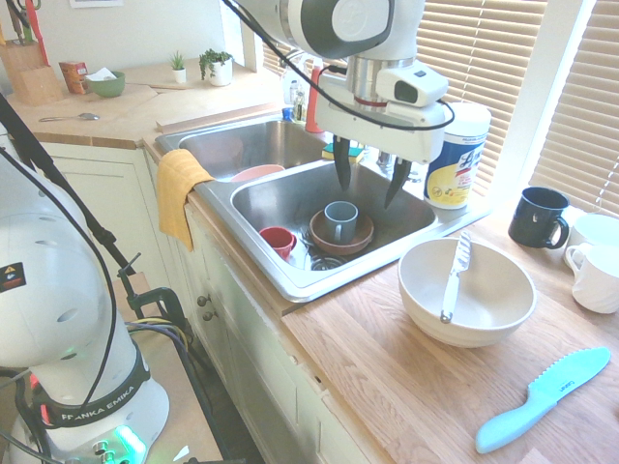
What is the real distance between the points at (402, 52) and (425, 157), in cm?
12.9
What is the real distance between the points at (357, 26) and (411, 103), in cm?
12.0
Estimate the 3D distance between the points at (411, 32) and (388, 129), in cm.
11.7
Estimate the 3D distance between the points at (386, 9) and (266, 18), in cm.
14.1
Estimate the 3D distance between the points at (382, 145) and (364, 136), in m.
0.031
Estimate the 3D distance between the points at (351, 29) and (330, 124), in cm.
19.1
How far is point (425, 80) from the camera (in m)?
0.453
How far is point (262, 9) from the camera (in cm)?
44.5
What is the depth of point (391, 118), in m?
0.505
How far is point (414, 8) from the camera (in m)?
0.424
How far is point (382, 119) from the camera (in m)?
0.514
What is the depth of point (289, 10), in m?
0.392
